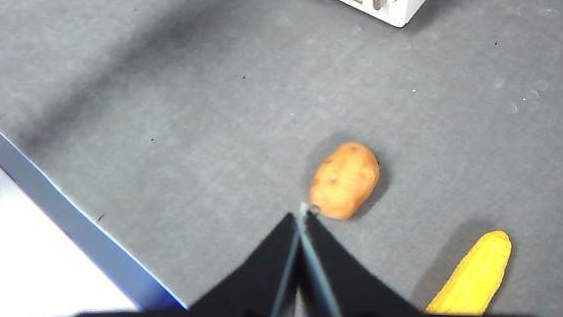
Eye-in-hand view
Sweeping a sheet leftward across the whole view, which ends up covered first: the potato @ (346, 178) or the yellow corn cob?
the yellow corn cob
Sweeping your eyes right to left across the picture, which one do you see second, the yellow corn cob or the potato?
the potato
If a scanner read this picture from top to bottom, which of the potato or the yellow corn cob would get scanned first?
the potato
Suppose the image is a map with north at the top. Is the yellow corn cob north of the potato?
no
